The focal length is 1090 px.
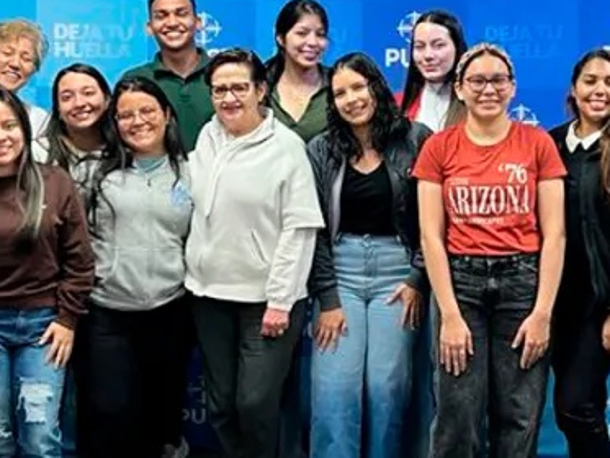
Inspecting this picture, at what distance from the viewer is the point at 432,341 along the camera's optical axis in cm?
330

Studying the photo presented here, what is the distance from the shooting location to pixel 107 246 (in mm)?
3242

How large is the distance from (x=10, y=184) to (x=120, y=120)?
1.29 feet

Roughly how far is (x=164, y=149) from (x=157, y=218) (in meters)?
0.21

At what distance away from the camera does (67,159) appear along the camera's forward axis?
3.26 meters

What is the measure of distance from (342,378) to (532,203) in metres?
0.75

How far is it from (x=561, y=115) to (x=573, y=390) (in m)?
1.33

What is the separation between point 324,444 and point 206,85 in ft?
4.16

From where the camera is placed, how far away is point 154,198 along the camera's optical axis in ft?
10.6

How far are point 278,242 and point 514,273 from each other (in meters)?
0.67

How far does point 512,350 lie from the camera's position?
3.10 metres

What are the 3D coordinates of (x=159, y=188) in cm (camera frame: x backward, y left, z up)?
(-324, 43, 12)

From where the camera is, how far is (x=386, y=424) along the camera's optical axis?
129 inches

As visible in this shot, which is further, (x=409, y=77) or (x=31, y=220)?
(x=409, y=77)

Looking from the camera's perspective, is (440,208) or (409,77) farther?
(409,77)

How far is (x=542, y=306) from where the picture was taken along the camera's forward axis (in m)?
3.05

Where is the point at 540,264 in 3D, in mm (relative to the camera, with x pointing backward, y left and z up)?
(-3070, -653, -99)

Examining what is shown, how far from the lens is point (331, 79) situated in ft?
10.7

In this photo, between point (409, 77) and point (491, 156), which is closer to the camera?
point (491, 156)

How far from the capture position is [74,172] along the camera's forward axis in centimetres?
325

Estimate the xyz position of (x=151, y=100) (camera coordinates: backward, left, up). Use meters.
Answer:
(-3.20, 0.45, 0.38)
